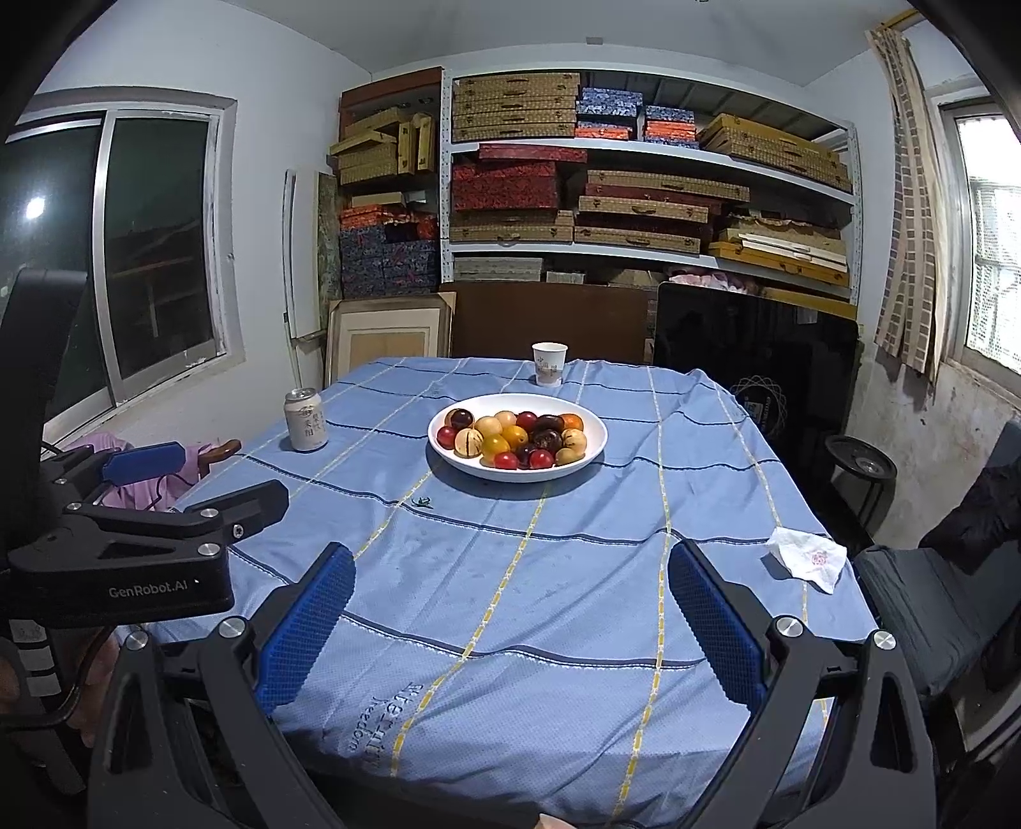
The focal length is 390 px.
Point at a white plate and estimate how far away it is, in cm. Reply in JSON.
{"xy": [519, 476], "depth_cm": 46.8}
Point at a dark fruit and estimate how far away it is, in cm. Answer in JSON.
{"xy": [551, 441], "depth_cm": 52.7}
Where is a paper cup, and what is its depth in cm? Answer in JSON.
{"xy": [551, 355], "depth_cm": 79.5}
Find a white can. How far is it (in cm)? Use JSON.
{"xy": [303, 404], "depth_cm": 54.2}
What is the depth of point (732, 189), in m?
1.27
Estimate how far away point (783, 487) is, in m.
0.45
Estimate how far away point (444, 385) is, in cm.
84.0
